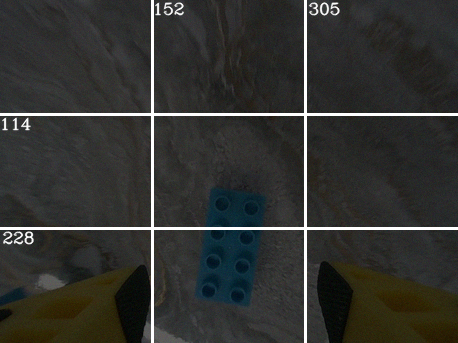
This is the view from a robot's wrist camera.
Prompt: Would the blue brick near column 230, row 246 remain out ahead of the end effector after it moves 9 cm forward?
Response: no

